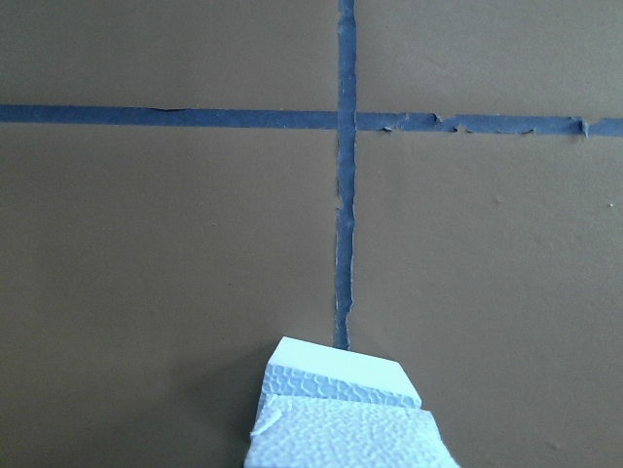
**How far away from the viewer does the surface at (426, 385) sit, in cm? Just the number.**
23

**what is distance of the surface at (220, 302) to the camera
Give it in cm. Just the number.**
24

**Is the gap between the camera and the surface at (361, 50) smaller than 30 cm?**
Yes

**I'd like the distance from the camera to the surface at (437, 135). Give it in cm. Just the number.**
24

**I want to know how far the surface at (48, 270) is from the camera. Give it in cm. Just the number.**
24

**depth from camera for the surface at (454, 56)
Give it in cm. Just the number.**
25

